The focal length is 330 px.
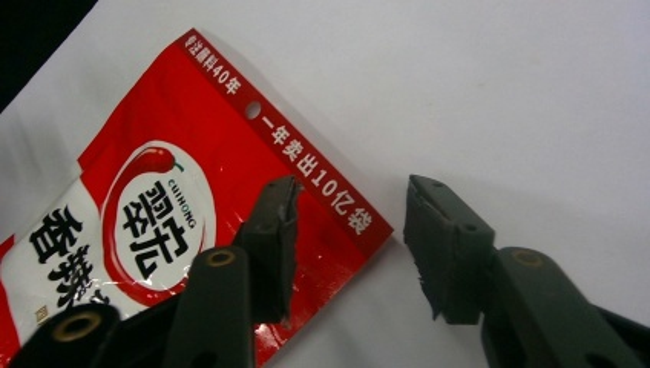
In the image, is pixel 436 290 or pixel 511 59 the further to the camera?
pixel 511 59

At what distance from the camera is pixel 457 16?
0.127 meters

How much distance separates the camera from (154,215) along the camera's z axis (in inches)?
5.85

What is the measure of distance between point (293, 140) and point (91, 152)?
129 millimetres

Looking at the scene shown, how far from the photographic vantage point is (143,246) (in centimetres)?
14.6

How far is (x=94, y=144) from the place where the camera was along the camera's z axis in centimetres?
18.4

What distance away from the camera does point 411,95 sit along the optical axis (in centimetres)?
12.6

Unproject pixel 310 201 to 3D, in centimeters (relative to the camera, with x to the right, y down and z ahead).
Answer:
(-0.5, 0.6, 12.0)

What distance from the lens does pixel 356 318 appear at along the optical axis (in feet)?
0.373

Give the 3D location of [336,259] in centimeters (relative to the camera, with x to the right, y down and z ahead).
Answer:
(0.4, 2.5, 11.1)

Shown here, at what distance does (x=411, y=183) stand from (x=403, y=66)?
0.059m

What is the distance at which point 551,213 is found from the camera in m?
0.099

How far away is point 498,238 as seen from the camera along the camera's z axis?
0.337ft

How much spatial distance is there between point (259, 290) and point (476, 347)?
0.227ft

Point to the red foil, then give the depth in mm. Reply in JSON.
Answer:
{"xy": [154, 177], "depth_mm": 156}

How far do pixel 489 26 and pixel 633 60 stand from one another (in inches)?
1.73

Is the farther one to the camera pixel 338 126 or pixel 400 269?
pixel 338 126

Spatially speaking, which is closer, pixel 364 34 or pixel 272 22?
pixel 364 34
